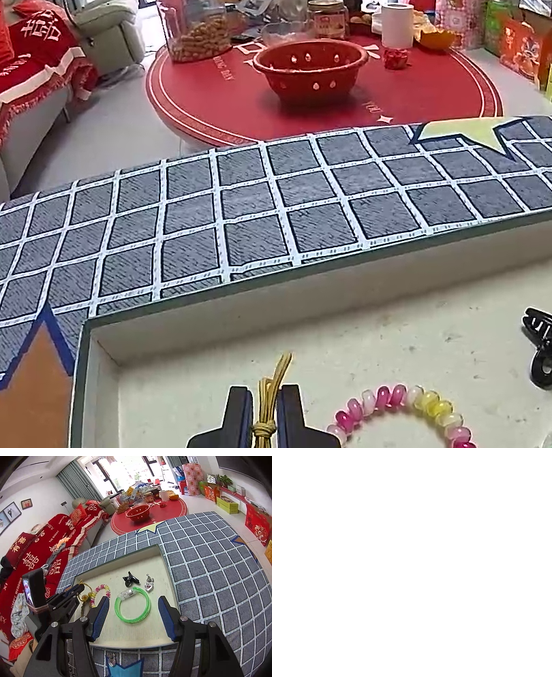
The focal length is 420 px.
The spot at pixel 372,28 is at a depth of 92.4 cm.
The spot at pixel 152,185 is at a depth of 31.0 cm.
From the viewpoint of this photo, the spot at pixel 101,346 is 17.2 cm away.
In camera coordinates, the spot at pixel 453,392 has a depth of 15.5 cm.
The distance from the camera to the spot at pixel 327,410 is 15.7 cm.
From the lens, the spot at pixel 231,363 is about 18.0 cm away.
